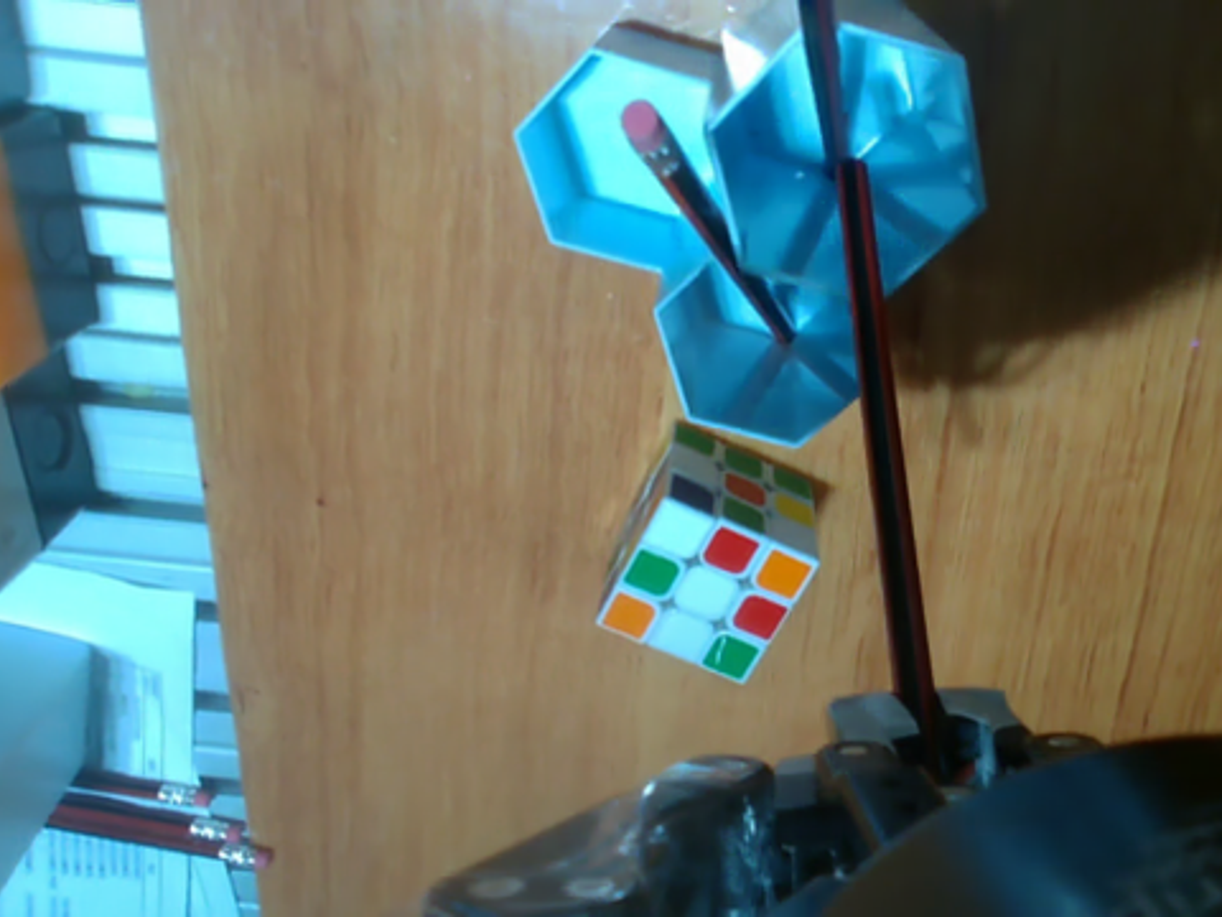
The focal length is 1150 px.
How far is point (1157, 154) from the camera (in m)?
0.36
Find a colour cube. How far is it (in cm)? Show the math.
Location: (714, 564)
Endpoints: (675, 655), (759, 458)
Size in pixels = √((759 - 675)² + (655 - 458)²) = 214 px
Real size ≈ 7.4 cm
Depth = focal length · real size / size in pixels = 1150 · 7.4 / 214 = 39.8 cm
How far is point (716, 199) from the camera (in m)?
0.26
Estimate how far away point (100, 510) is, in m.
0.43
